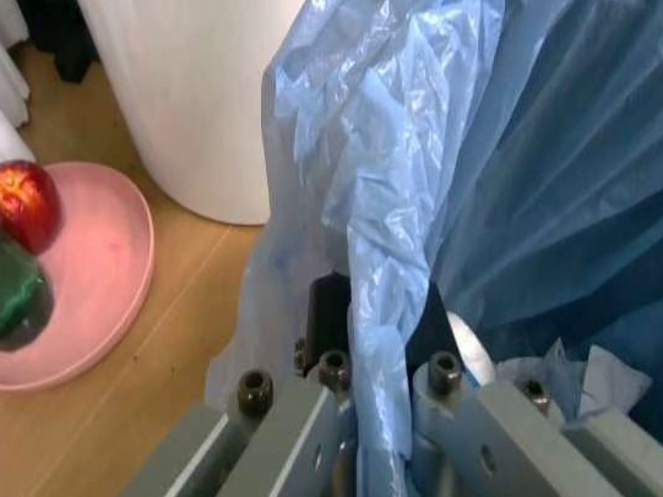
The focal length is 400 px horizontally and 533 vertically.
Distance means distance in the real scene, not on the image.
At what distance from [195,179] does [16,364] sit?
21.7 centimetres

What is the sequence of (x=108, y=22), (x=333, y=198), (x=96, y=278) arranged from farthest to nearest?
(x=96, y=278), (x=108, y=22), (x=333, y=198)

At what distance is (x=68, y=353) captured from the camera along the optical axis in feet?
1.254

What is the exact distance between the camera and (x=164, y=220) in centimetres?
47.4

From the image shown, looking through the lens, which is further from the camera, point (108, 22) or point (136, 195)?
point (136, 195)

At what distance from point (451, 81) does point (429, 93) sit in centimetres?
1.1

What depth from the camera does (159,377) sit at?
0.396 meters

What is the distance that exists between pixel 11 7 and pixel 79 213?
0.931ft

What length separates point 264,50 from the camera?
329 mm

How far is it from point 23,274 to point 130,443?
0.159 meters

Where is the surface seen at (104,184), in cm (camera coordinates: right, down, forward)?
(-26.2, -5.6, 45.9)

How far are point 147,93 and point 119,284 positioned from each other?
0.152m

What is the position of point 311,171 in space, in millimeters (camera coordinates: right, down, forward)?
(-6, -18, 129)

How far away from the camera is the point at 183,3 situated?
0.301 meters

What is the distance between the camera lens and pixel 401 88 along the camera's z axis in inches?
4.62

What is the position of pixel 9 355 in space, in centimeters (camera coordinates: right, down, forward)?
(-31.4, 7.8, 37.9)

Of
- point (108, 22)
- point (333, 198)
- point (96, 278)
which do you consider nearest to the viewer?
point (333, 198)

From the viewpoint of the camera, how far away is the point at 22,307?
1.234 feet

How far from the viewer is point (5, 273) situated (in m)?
0.359

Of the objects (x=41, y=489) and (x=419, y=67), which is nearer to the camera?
(x=419, y=67)

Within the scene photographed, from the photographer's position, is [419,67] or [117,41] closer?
[419,67]

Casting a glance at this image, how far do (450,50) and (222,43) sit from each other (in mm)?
244

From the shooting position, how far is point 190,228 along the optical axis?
0.473 m
